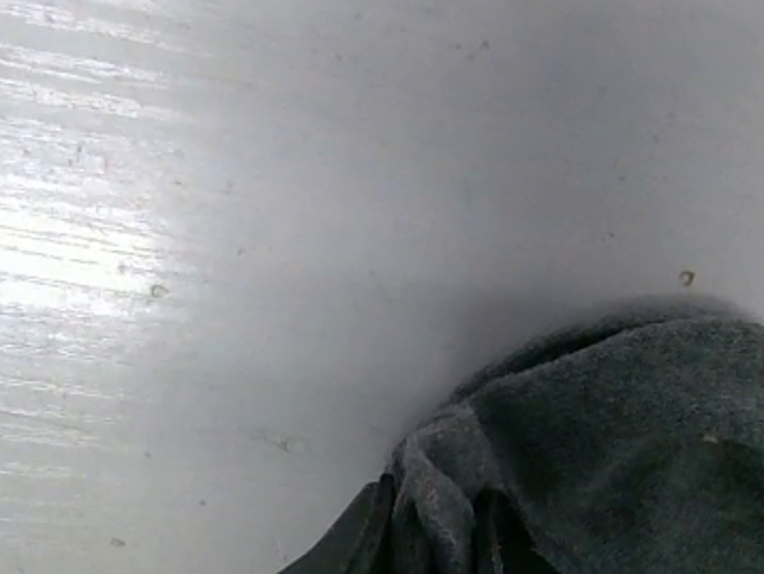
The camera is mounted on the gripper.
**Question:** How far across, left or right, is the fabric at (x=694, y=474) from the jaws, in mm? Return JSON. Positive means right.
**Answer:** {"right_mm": 44}

